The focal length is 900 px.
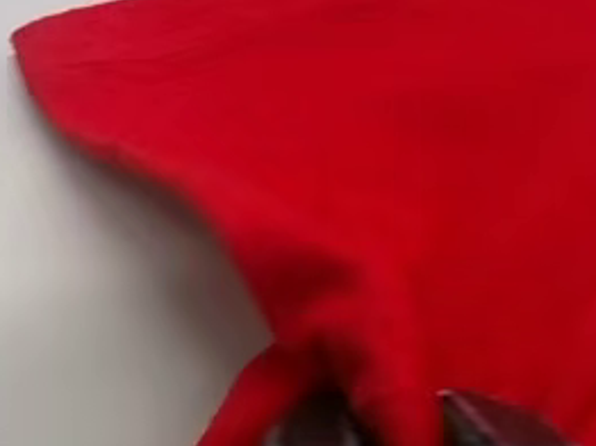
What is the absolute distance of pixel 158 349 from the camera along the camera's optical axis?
0.107 metres

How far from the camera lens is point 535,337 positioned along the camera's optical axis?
99 mm

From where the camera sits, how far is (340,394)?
8.4 centimetres

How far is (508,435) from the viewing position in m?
0.071

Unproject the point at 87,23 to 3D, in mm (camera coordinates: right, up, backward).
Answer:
(-34, 32, -152)

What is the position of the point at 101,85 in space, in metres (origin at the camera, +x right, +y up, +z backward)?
(-0.030, 0.020, -0.140)

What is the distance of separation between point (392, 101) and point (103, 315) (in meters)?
0.050

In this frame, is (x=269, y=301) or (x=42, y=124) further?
(x=42, y=124)

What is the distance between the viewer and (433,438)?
2.98 inches

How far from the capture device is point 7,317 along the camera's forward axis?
116 mm

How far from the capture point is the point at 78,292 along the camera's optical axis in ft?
0.383

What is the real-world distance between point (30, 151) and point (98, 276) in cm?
3.1

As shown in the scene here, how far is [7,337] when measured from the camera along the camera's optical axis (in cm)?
11.4

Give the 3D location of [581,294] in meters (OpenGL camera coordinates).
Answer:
(0.032, -0.008, -0.103)

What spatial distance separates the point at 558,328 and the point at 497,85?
4.2 cm

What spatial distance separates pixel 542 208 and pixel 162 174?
0.161 ft

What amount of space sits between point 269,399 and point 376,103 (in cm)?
5.2

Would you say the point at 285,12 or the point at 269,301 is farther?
the point at 285,12

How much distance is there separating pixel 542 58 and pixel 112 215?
0.064m

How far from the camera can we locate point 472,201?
0.114m
